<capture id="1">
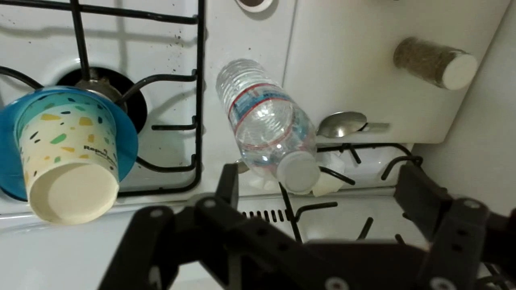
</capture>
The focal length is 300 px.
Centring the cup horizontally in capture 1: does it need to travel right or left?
right
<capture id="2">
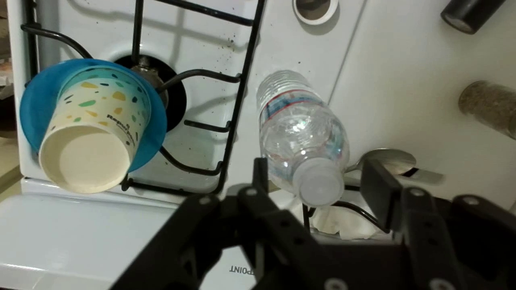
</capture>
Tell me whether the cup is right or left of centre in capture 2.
left
